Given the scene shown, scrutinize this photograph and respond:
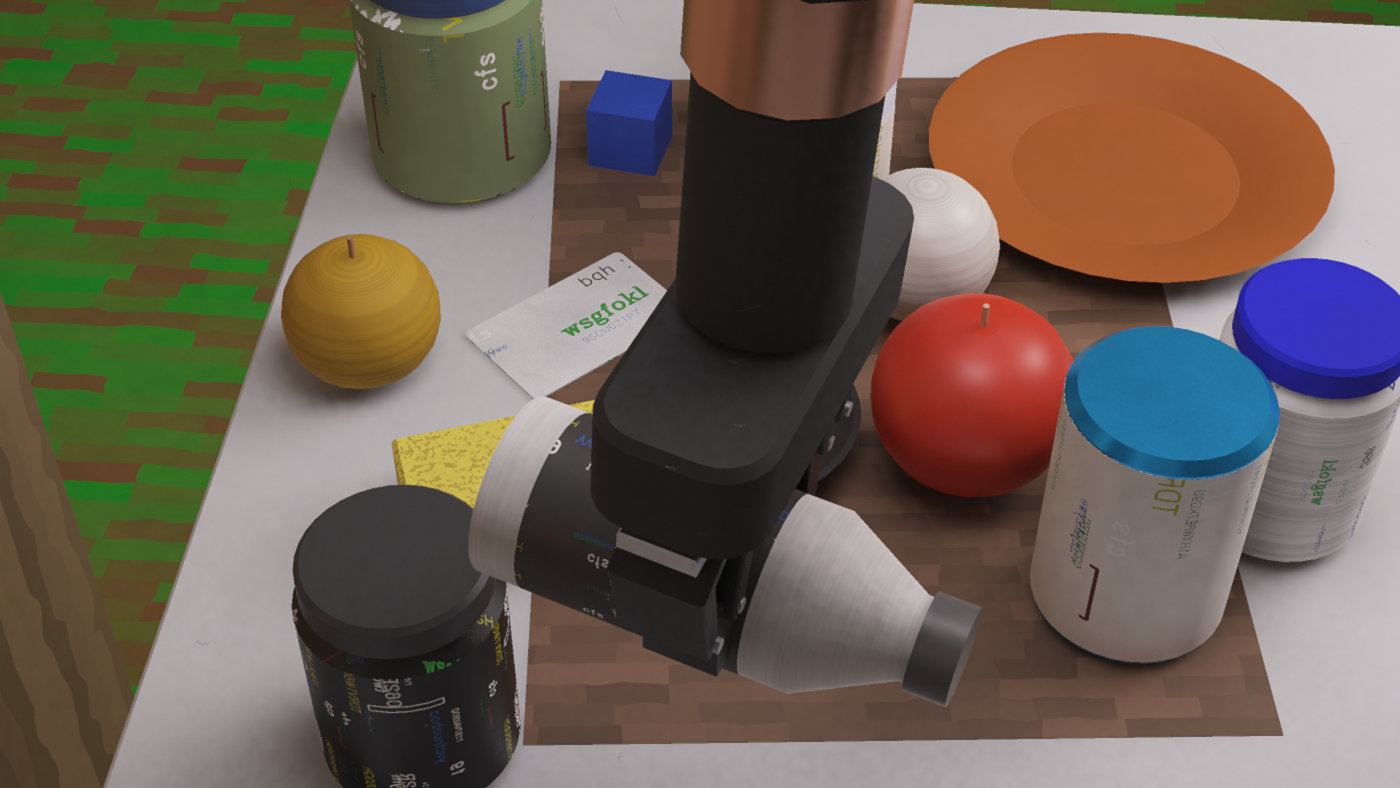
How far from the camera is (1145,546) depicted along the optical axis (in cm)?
69.6

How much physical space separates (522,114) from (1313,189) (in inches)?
14.36

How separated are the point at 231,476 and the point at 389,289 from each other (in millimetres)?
100

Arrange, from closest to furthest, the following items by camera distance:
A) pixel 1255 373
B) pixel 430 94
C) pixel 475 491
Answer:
pixel 1255 373 → pixel 475 491 → pixel 430 94

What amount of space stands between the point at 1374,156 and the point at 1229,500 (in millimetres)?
348

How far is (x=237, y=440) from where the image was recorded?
82.8cm

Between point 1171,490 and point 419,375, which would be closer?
point 1171,490

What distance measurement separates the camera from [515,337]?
0.870 meters

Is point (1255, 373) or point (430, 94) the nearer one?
point (1255, 373)

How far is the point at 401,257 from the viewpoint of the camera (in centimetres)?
82.4

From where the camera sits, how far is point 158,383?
6.805ft

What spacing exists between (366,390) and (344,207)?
12.4 centimetres

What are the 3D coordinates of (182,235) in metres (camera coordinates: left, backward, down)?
(0.580, -2.241, -0.178)

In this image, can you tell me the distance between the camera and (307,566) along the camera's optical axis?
0.646 metres

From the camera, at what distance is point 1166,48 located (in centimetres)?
99.6

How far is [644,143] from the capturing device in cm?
93.8

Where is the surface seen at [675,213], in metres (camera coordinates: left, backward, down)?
(0.011, -0.931, -0.084)
